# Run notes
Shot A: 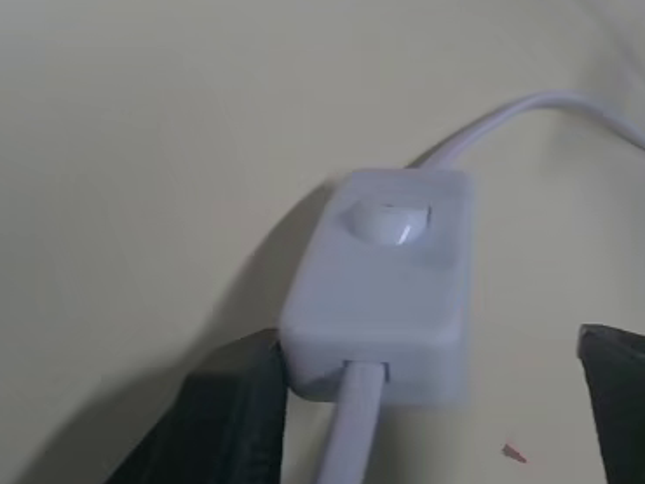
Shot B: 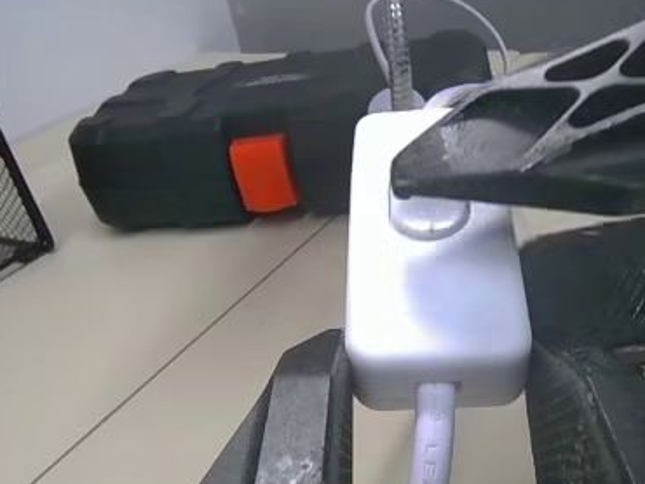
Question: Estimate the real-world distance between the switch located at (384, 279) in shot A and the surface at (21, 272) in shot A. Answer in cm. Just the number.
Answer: 5.2

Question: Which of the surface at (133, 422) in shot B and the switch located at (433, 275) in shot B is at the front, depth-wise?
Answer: switch located at (433, 275) in shot B

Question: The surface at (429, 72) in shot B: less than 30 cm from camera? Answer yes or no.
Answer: No

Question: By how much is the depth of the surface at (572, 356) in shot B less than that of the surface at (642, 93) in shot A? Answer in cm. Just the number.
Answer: 24.6

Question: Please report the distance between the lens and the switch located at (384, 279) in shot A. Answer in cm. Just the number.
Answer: 10.0

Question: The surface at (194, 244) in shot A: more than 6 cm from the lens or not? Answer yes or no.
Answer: Yes

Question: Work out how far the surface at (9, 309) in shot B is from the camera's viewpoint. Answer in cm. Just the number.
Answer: 37.9

